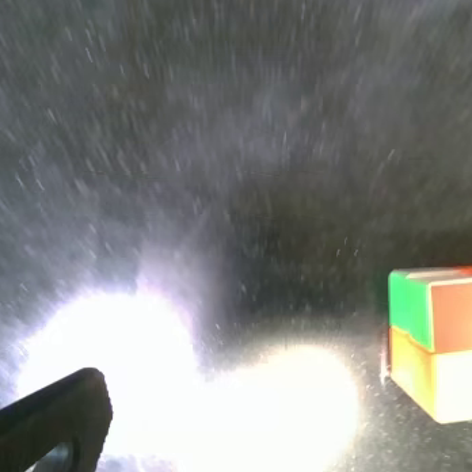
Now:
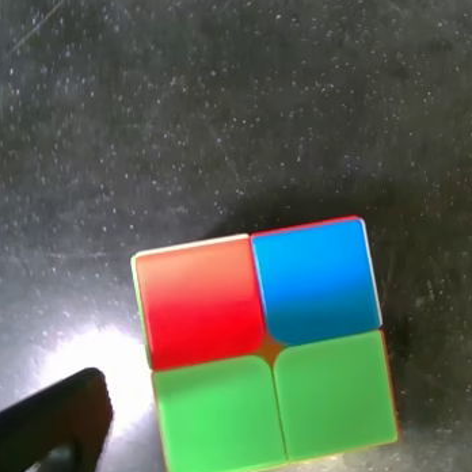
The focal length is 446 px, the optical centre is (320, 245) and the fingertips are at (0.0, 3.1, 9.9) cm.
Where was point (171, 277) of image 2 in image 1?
[448, 298]
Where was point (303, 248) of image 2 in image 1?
out of view
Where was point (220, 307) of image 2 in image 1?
out of view
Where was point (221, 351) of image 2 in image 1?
out of view
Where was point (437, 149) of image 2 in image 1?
out of view
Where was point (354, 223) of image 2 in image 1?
out of view
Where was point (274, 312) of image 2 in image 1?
out of view
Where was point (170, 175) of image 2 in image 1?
[384, 219]
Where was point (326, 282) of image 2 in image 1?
out of view
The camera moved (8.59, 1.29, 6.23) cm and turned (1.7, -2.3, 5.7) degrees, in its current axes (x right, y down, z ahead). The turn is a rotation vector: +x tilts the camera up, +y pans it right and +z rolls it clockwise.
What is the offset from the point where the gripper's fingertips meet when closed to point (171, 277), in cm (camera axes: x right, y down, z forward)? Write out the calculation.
Match in image 1: (448, 298)
Lens distortion: small
Without the rotation = (448, 298) rotated by (-1.7, 2.3, -5.7) degrees = (473, 298)
Parallax in x = 473 - 171 = 302 px
Pixels from centre = 473 - 320 = 153 px
Depth = (focal length · move right - pixels from centre · move ahead) / parallax = (446 · 8.59 - 153 · 6.23) / 302 = (3831.14 - 953.19) / 302 = 2877.95 / 302 = 9.5 cm
Right of the camera = (x - centre x) · depth / focal length = (171 - 320) · 9.5 / 446 = -3.2 cm
Down from the camera = (y - centre y) · depth / focal length = (277 - 245) · 9.5 / 446 = 0.7 cm
From the fingertips = (right, down, depth) - fingertips = (-3.2, 0.7, 9.5) - (0.0, 3.1, 9.9) = (-3.2, -2.4, -0.4) cm
Between the fingers? no
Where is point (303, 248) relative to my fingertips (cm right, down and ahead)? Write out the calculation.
Match in image 1: out of view, so can't triangulate
Estimated depth ≈ 9.7 cm
Right of the camera = (x - centre x) · depth / focal length = (303 - 320) · 9.7 / 446 = -0.4 cm
Down from the camera = (y - centre y) · depth / focal length = (248 - 245) · 9.7 / 446 = 0.1 cm
From the fingertips = (right, down, depth) - fingertips = (-0.4, 0.1, 9.7) - (0.0, 3.1, 9.9) = (-0.4, -3.0, -0.2) cm
Between the fingers? no
